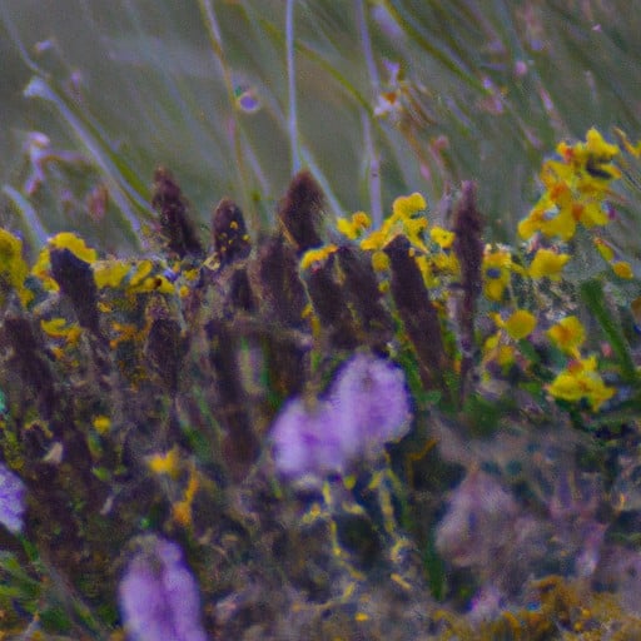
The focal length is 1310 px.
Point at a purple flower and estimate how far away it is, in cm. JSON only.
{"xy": [343, 420], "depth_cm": 35.9}
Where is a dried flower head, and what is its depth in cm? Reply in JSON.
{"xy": [174, 215], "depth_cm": 39.6}
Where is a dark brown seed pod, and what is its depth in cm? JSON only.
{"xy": [468, 272], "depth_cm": 37.5}
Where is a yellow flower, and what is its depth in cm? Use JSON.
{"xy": [574, 189], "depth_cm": 39.0}
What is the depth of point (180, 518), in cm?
36.3
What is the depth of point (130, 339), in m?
0.403
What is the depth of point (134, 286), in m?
0.404
